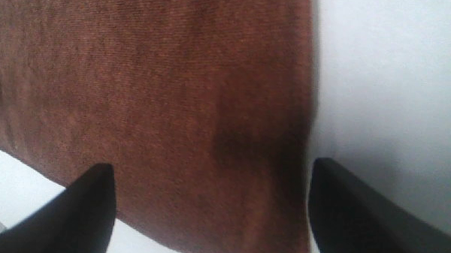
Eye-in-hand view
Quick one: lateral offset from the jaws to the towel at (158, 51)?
Left: 22 millimeters.
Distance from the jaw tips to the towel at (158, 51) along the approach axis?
62 millimeters.
